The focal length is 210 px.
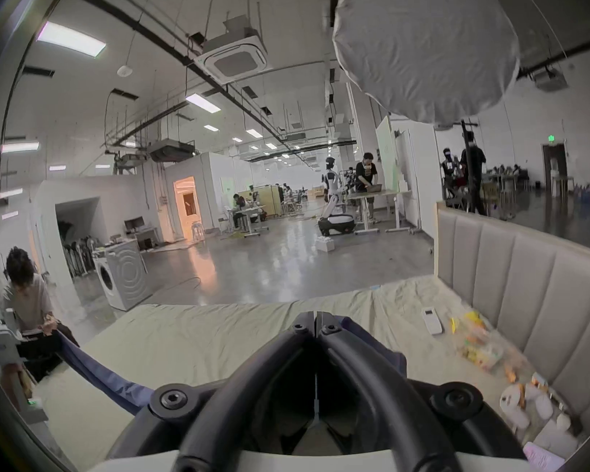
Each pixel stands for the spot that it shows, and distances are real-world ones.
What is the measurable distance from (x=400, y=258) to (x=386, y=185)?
2.229 m

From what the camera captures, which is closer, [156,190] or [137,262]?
[137,262]

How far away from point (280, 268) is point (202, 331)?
2069 millimetres

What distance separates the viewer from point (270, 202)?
7.198m

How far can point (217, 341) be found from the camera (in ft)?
2.538

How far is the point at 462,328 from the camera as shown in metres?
0.485

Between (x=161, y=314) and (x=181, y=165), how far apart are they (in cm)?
755.5

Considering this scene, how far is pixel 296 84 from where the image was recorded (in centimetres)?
614.1

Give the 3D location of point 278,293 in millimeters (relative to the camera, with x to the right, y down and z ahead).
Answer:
(-179, 621, 2163)

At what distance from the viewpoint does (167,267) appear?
4065 mm

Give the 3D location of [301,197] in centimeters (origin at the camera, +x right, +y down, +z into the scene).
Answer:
(22.3, -132.2, 703.2)

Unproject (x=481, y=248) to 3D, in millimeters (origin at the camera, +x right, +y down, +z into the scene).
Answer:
(625, 53, 499)

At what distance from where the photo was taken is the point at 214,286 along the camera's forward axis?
2653 mm

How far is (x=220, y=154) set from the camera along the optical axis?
23.492ft

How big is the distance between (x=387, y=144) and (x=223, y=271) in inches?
152.17

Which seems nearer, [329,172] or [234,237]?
[329,172]

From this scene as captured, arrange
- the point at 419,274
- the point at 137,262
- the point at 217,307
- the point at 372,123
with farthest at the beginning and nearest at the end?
the point at 372,123 > the point at 137,262 > the point at 419,274 > the point at 217,307

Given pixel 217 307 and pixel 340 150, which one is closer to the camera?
pixel 217 307

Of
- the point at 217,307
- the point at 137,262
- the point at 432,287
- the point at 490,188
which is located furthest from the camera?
the point at 490,188

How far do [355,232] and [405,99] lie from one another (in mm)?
3181

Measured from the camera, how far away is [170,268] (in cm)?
395.1

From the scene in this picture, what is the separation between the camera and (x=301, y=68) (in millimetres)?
5315

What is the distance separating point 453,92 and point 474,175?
316.7cm
